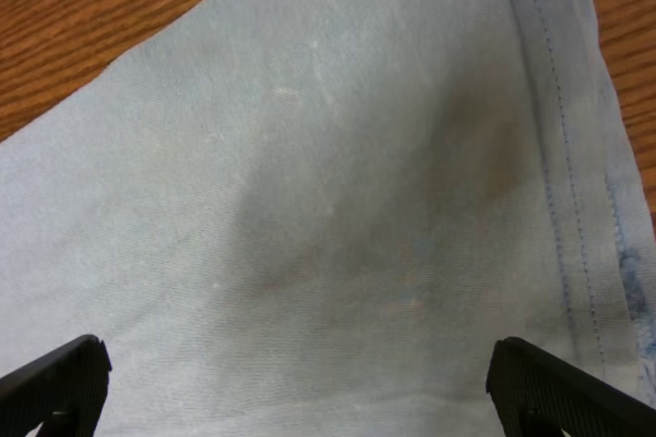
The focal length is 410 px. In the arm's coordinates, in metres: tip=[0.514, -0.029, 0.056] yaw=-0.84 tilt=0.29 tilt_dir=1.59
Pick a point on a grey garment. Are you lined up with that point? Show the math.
Grey garment: pixel (322, 201)
Going straight down, the gripper lands at: (334, 265)
Gap right in the picture ≈ -0.005 m
Gap up in the picture ≈ 0.025 m
Picture right, in the arm's axes = (cos(yaw), sin(yaw)) = (cos(-0.84), sin(-0.84)) = (0.667, -0.745)
Picture up, in the arm's axes = (-sin(yaw), cos(yaw)) = (0.745, 0.667)
Move = gap right × picture right + gap up × picture up = -0.005 × (0.667, -0.745) + 0.025 × (0.745, 0.667) = (0.015, 0.020) m
Goal = tip + move = (0.514, -0.029) + (0.015, 0.020) = (0.529, -0.009) m
Distance to move = √(0.015² + 0.020²) = 0.025 m
Lined up (within 0.02 m)? 0.025 ≥ 0.02, so no
